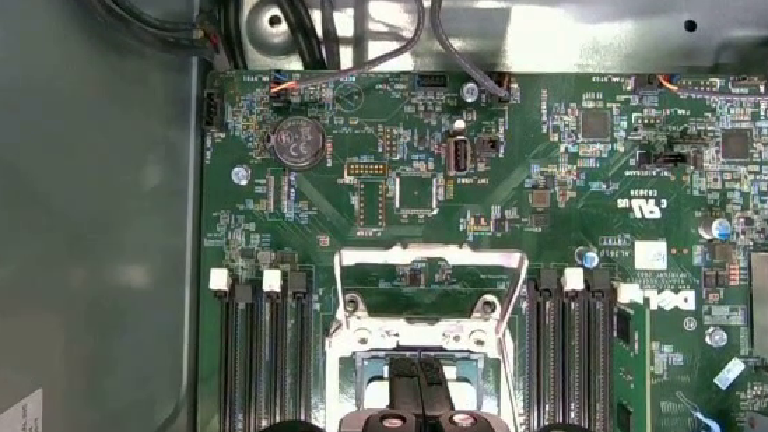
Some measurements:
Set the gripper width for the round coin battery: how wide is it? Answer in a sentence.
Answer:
I'd estimate 23 millimetres.
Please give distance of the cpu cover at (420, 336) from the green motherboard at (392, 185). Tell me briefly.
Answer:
Approximately 61 millimetres.
